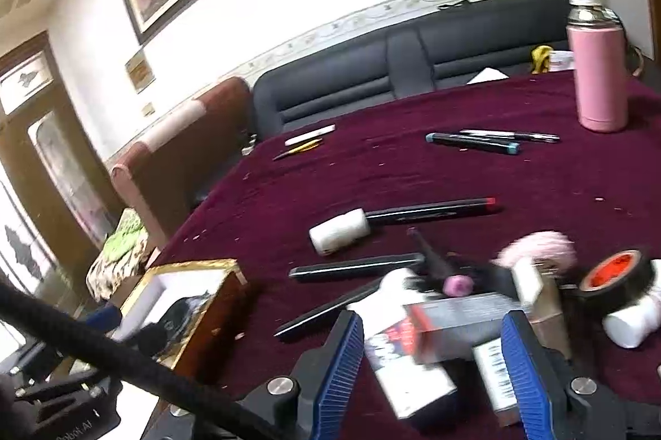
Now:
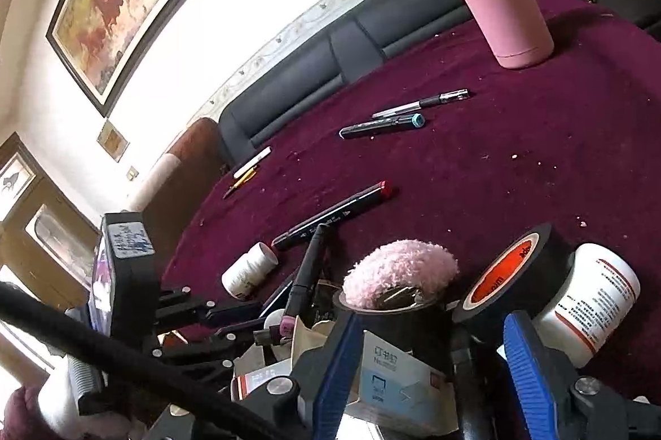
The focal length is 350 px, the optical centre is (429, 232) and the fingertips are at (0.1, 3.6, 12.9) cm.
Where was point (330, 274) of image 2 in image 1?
[456, 250]
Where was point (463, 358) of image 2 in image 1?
[578, 324]
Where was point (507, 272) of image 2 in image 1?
[617, 272]
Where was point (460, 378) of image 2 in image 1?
[574, 336]
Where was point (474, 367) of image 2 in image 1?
[585, 331]
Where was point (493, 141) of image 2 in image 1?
[582, 184]
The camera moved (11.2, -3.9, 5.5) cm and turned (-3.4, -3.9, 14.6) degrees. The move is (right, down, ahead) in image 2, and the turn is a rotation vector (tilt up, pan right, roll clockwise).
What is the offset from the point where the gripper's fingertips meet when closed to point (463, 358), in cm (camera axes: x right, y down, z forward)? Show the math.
Match in image 1: (578, 324)
Lens distortion: too large to triangulate
Depth ≈ 15.1 cm
Right of the camera ≈ 1.6 cm
Down from the camera ≈ 5.8 cm
From the fingertips = (right, down, depth) − fingertips = (1.6, 5.8, 15.1) − (0.1, 3.6, 12.9) = (1.5, 2.2, 2.2) cm
Between the fingers? no
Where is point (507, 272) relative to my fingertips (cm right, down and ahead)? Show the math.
Match in image 1: (617, 272)
Lens distortion: too large to triangulate
Depth ≈ 15.5 cm
Right of the camera = (x − centre x) × depth ÷ focal length = (507 − 429) × 15.5 ÷ 350 = 3.5 cm
Down from the camera = (y − centre y) × depth ÷ focal length = (272 − 232) × 15.5 ÷ 350 = 1.8 cm
From the fingertips = (right, down, depth) − fingertips = (3.5, 1.8, 15.5) − (0.1, 3.6, 12.9) = (3.4, -1.8, 2.6) cm
Between the fingers? no
